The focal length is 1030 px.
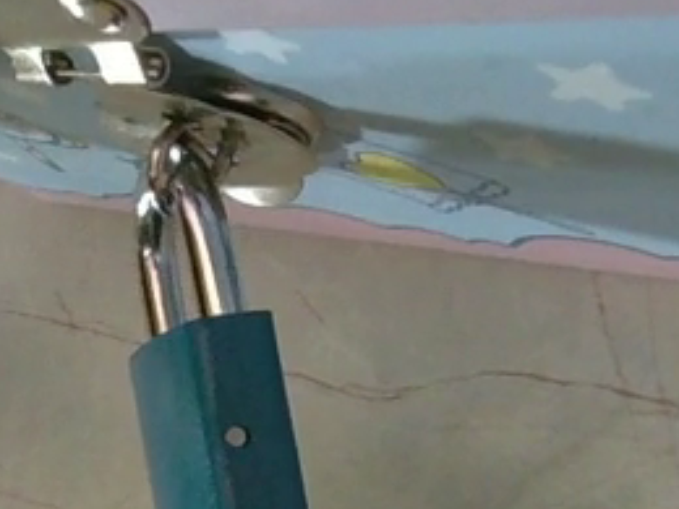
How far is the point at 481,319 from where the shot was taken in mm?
120

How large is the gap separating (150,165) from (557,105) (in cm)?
3.4

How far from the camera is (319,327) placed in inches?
5.21

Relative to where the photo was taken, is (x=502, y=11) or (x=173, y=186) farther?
(x=173, y=186)

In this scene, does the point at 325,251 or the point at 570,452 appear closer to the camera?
the point at 570,452

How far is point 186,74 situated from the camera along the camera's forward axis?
3.05 inches

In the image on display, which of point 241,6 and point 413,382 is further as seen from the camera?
point 413,382

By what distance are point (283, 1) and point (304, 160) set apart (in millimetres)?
25

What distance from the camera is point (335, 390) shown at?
128 mm

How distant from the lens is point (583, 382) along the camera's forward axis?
0.11 meters

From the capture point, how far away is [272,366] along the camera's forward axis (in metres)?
0.08

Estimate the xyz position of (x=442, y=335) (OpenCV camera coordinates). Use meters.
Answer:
(0.012, 0.010, 0.122)

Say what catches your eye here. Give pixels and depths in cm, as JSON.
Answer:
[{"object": "hasp", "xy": [108, 63], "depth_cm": 7.9}, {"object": "padlock", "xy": [225, 465], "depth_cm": 7.9}]

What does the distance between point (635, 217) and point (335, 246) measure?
0.181ft

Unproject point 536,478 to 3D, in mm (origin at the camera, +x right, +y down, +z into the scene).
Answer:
(21, 24, 110)

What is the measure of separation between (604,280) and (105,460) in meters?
0.07

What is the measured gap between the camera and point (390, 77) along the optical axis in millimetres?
69

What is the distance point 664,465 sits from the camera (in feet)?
0.34
